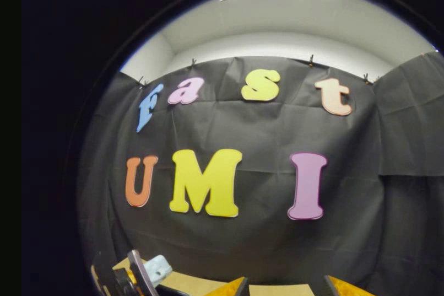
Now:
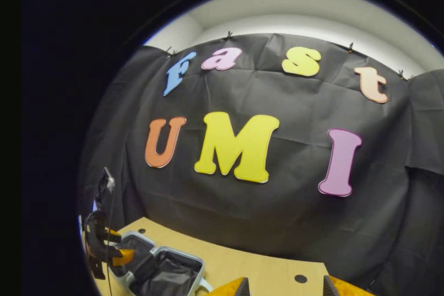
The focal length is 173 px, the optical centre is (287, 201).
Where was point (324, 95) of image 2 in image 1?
[285, 118]
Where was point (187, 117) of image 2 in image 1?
[158, 155]
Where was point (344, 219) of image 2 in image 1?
[321, 239]
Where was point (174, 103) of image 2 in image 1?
[147, 140]
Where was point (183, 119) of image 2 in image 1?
[155, 158]
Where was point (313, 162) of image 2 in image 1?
[280, 190]
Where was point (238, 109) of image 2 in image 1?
[203, 145]
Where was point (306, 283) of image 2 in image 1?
out of view
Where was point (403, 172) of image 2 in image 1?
[377, 181]
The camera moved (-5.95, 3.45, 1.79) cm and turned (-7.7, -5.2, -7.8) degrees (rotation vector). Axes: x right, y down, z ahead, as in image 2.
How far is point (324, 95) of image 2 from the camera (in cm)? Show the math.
Same point in image 1: (285, 118)
Lens distortion: too large to triangulate
Estimated depth ≈ 66.1 cm
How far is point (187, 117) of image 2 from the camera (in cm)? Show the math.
Same point in image 1: (158, 155)
Lens distortion: too large to triangulate
Estimated depth ≈ 71.5 cm
